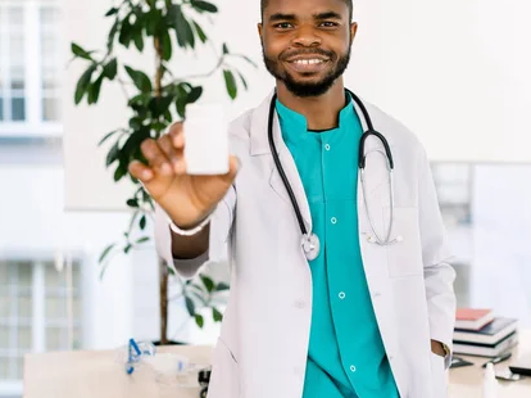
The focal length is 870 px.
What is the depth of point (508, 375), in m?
2.152
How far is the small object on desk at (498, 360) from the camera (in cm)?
233.0
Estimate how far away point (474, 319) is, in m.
2.436
